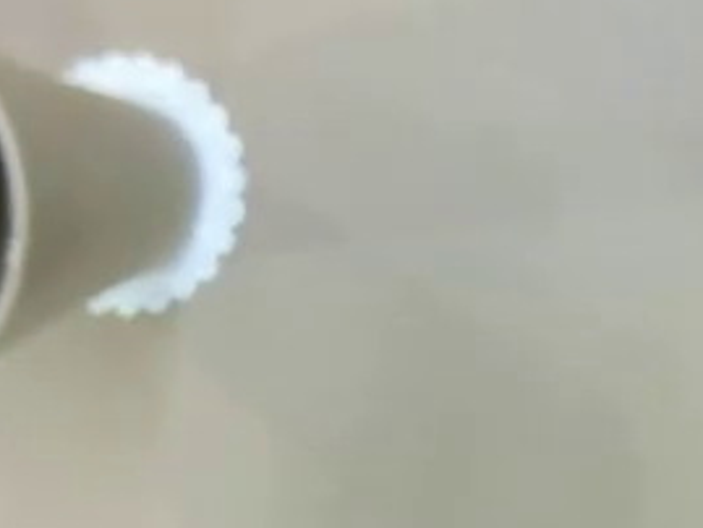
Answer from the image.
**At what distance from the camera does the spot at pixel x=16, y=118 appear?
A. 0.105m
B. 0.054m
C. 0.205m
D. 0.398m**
C

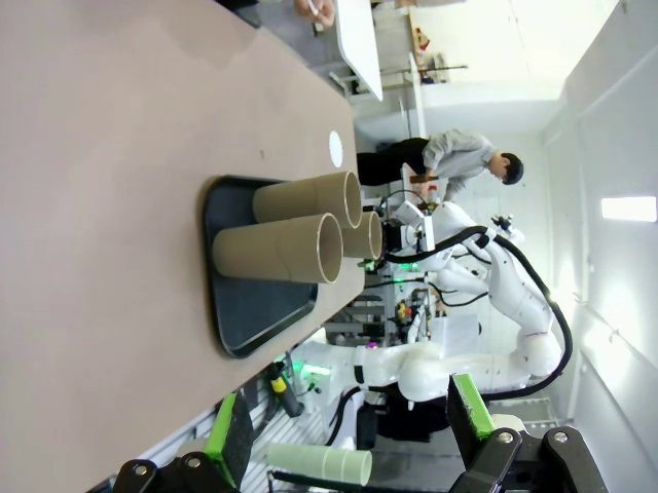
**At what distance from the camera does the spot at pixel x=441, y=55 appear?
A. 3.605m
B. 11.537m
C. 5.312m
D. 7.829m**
A

